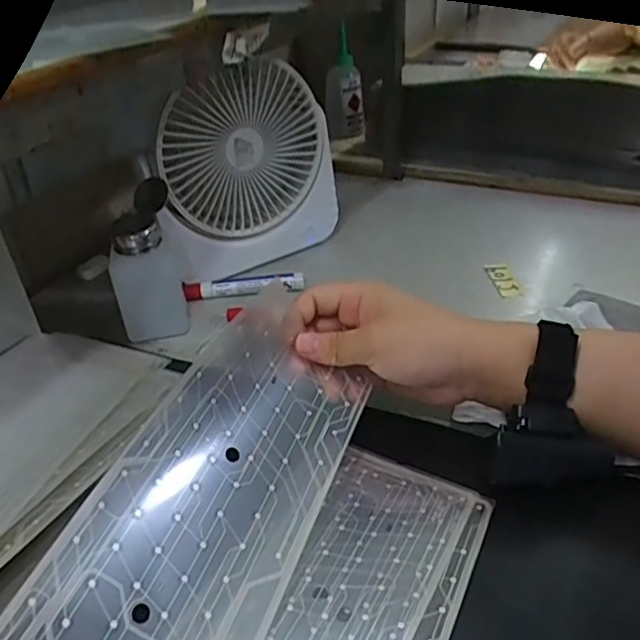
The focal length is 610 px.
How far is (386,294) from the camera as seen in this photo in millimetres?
396

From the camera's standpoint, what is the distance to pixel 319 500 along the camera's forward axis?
35.1 centimetres

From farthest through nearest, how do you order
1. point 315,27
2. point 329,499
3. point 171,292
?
point 315,27 > point 171,292 > point 329,499

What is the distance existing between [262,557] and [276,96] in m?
0.400

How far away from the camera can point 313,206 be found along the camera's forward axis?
0.626 metres

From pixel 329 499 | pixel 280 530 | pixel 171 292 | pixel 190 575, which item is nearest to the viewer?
pixel 190 575

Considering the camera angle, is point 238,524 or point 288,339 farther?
point 288,339

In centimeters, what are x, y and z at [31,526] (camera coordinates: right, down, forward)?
(-16.8, 12.0, 35.2)

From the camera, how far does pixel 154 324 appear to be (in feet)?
1.742

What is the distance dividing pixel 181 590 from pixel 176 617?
1.2 cm

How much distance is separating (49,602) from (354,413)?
0.199 m

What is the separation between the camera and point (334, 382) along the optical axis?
40.5 cm

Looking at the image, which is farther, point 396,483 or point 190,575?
point 396,483

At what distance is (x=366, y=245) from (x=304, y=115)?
0.539 feet

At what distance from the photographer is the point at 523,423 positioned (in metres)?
0.361

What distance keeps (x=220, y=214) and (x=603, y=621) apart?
457 mm

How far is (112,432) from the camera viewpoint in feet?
1.293

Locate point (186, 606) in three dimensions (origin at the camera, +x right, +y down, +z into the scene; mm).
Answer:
(-65, 140, 296)

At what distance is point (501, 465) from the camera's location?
0.361 m

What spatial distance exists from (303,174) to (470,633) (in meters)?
0.439

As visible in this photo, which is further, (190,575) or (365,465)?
(365,465)

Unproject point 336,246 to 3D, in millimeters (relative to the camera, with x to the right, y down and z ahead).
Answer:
(18, -82, 671)

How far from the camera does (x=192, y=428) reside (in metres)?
0.341
